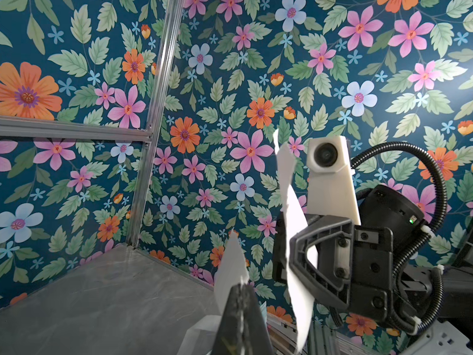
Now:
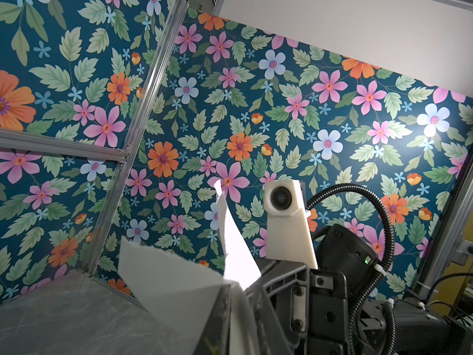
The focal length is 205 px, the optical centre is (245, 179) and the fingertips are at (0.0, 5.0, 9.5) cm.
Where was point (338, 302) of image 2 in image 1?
[383, 254]
